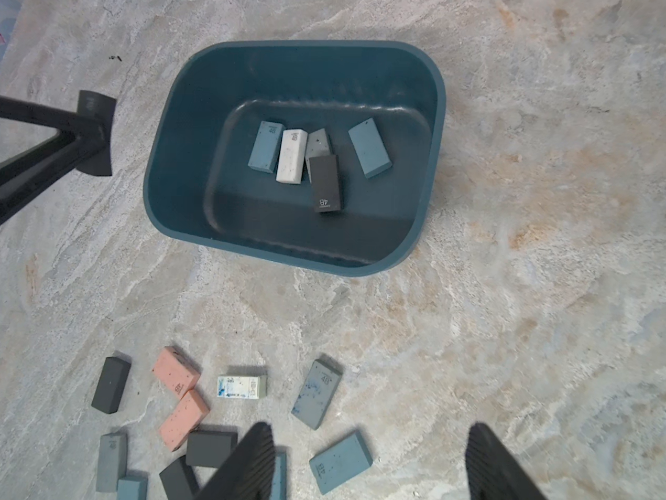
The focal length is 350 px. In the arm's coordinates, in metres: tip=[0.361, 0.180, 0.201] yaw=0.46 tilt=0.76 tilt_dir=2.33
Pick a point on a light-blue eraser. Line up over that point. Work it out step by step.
Light-blue eraser: pixel (365, 138)
Where the gripper would land: (441, 378)
Error right in the picture ~ -0.056 m
Error up in the picture ~ 0.184 m
Picture right, in the arm's axes = (cos(yaw), sin(yaw)) = (cos(0.46), sin(0.46)) = (0.896, 0.444)
Picture up, in the arm's axes = (-sin(yaw), cos(yaw)) = (-0.444, 0.896)
Move = error right * picture right + error up * picture up = -0.056 * (0.896, 0.444) + 0.184 * (-0.444, 0.896) = (-0.132, 0.140) m
Goal = tip + move = (0.361, 0.180) + (-0.132, 0.140) = (0.229, 0.320) m
Length of the move = sqrt((-0.132)**2 + 0.140**2) = 0.192 m
Lined up before the move (within 0.02 m)? 0.192 >= 0.02, so no
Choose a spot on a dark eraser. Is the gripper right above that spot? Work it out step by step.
Dark eraser: pixel (113, 376)
Where the gripper would land: (441, 378)
Error right in the picture ~ -0.309 m
Error up in the picture ~ -0.009 m
Picture right, in the arm's axes = (cos(yaw), sin(yaw)) = (cos(0.46), sin(0.46)) = (0.896, 0.444)
Picture up, in the arm's axes = (-sin(yaw), cos(yaw)) = (-0.444, 0.896)
Move = error right * picture right + error up * picture up = -0.309 * (0.896, 0.444) + (-0.009) * (-0.444, 0.896) = (-0.273, -0.145) m
Goal = tip + move = (0.361, 0.180) + (-0.273, -0.145) = (0.088, 0.035) m
Length of the move = sqrt((-0.273)**2 + (-0.145)**2) = 0.309 m
Lined up (within 0.02 m)? 0.309 >= 0.02, so no
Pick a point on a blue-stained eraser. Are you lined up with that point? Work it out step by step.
Blue-stained eraser: pixel (344, 459)
Where the gripper would land: (441, 378)
Error right in the picture ~ -0.073 m
Error up in the picture ~ -0.055 m
Picture right, in the arm's axes = (cos(yaw), sin(yaw)) = (cos(0.46), sin(0.46)) = (0.896, 0.444)
Picture up, in the arm's axes = (-sin(yaw), cos(yaw)) = (-0.444, 0.896)
Move = error right * picture right + error up * picture up = -0.073 * (0.896, 0.444) + (-0.055) * (-0.444, 0.896) = (-0.041, -0.082) m
Goal = tip + move = (0.361, 0.180) + (-0.041, -0.082) = (0.320, 0.098) m
Length of the move = sqrt((-0.041)**2 + (-0.082)**2) = 0.092 m
Lined up (within 0.02 m)? 0.092 >= 0.02, so no
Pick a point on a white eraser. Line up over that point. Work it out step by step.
White eraser: pixel (295, 138)
Where the gripper would land: (441, 378)
Error right in the picture ~ -0.120 m
Error up in the picture ~ 0.190 m
Picture right, in the arm's axes = (cos(yaw), sin(yaw)) = (cos(0.46), sin(0.46)) = (0.896, 0.444)
Picture up, in the arm's axes = (-sin(yaw), cos(yaw)) = (-0.444, 0.896)
Move = error right * picture right + error up * picture up = -0.120 * (0.896, 0.444) + 0.190 * (-0.444, 0.896) = (-0.192, 0.117) m
Goal = tip + move = (0.361, 0.180) + (-0.192, 0.117) = (0.169, 0.297) m
Length of the move = sqrt((-0.192)**2 + 0.117**2) = 0.225 m
Lined up before the move (within 0.02 m)? 0.225 >= 0.02, so no
